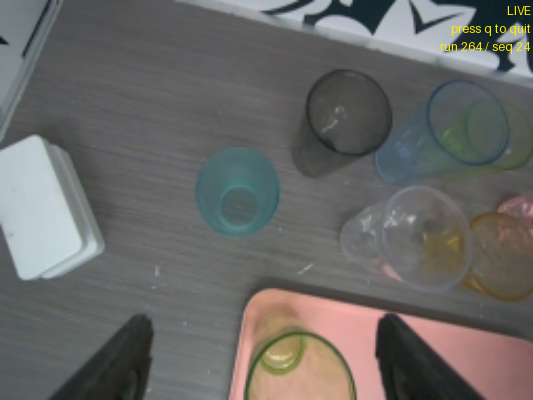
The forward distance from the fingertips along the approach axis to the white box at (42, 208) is 19.9 centimetres.
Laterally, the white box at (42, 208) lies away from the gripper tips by 23.7 centimetres to the left.
